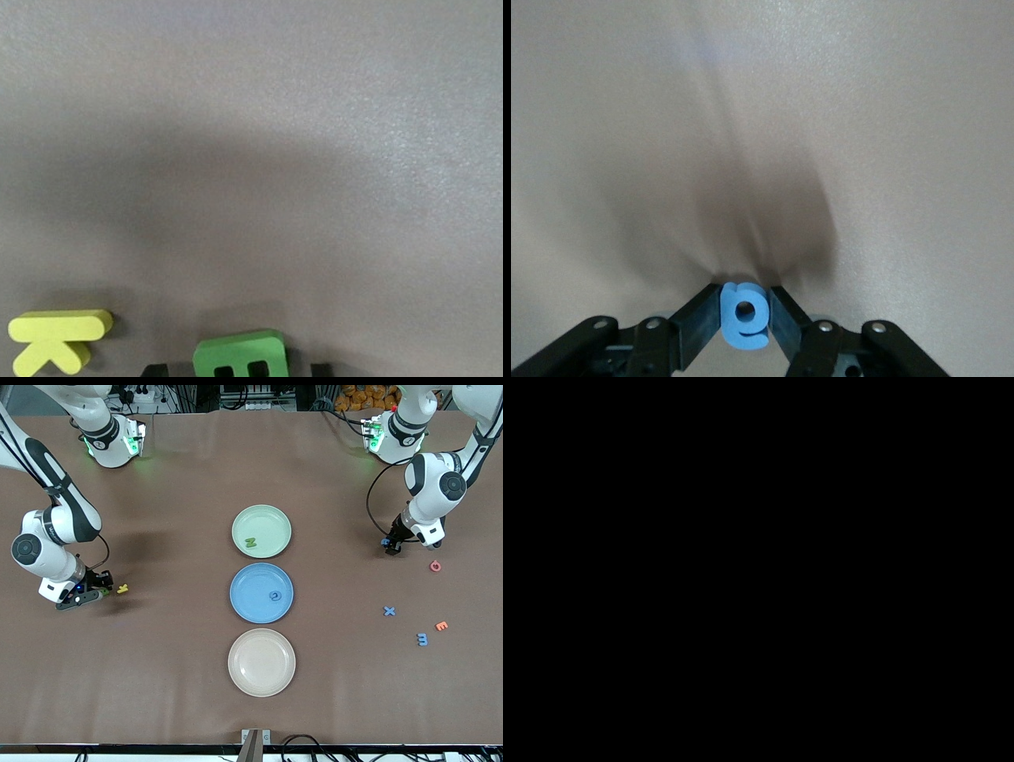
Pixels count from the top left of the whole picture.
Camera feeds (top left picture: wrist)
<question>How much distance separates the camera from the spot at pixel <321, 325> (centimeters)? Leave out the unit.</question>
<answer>15.1</answer>
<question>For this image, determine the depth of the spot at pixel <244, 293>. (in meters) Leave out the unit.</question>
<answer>0.153</answer>
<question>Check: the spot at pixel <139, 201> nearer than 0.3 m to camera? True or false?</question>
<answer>True.</answer>
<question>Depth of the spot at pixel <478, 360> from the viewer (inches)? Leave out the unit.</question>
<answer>5.8</answer>
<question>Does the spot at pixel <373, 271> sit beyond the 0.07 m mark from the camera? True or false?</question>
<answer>True.</answer>
